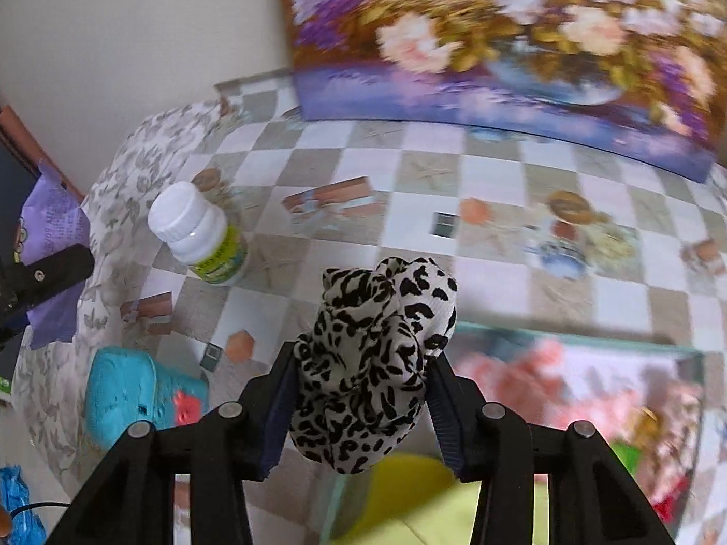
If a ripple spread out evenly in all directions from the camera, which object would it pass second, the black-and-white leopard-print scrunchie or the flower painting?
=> The flower painting
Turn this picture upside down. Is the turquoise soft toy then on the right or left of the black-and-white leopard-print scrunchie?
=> Right
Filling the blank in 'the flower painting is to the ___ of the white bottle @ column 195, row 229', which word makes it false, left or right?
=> Left
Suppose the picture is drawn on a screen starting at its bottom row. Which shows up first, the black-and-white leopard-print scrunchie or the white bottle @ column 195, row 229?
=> The black-and-white leopard-print scrunchie
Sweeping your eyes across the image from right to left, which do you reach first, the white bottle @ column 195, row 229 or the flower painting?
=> The flower painting
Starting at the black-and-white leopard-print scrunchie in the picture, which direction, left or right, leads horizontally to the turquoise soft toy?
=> Left
